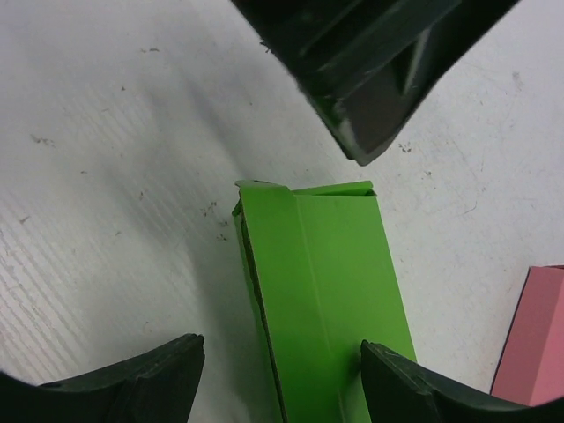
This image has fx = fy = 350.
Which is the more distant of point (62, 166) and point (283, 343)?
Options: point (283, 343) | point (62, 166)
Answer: point (62, 166)
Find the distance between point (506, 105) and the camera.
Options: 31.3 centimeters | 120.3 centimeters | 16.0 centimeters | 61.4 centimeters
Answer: 31.3 centimeters
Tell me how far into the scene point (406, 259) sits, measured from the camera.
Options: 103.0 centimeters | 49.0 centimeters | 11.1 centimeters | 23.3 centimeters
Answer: 23.3 centimeters
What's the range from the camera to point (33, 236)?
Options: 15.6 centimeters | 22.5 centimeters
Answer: 15.6 centimeters
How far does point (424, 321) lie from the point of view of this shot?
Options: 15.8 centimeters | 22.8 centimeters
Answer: 22.8 centimeters
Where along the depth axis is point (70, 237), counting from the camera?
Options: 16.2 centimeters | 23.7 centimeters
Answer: 16.2 centimeters
